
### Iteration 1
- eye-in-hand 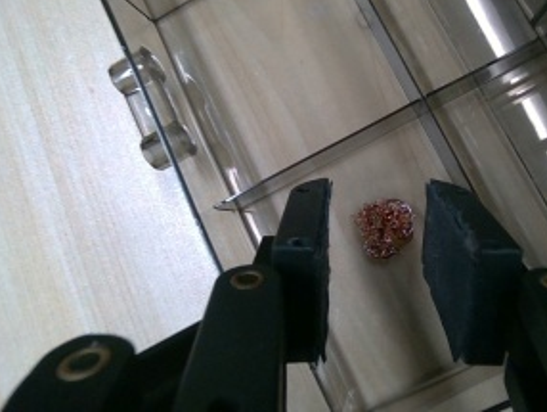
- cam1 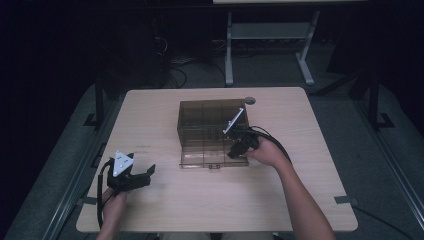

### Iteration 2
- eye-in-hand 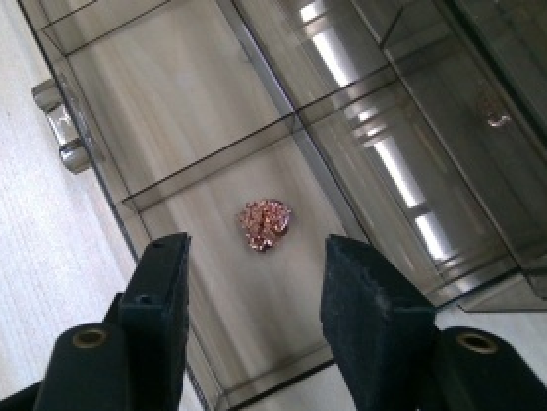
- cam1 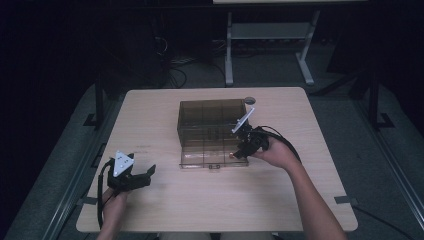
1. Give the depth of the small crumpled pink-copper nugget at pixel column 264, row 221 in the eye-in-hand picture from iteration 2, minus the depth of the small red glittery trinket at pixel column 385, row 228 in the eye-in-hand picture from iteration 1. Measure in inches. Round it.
1 in
